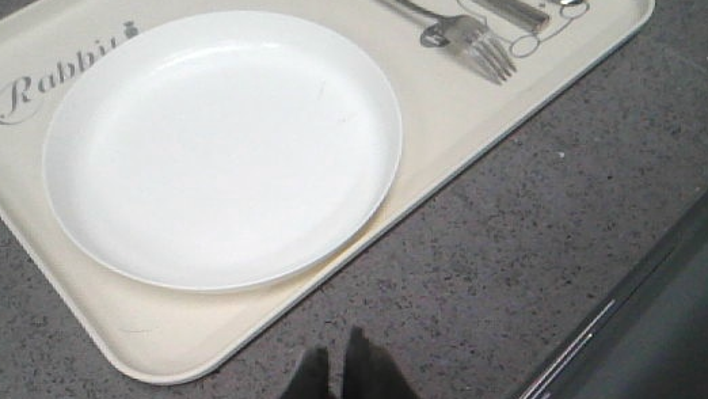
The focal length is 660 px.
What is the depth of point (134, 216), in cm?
34.1
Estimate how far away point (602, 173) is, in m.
0.35
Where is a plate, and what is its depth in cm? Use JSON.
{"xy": [225, 148], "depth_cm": 36.3}
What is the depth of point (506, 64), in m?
0.39
